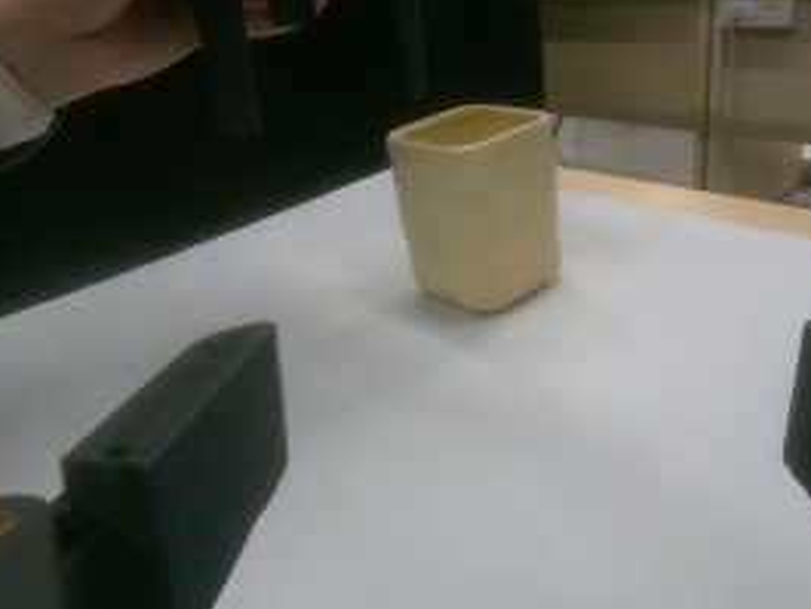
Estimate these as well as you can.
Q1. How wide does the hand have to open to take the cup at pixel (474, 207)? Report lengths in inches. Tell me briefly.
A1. 4 inches

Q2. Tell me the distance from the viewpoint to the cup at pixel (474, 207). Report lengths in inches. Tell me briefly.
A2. It's 15 inches away.

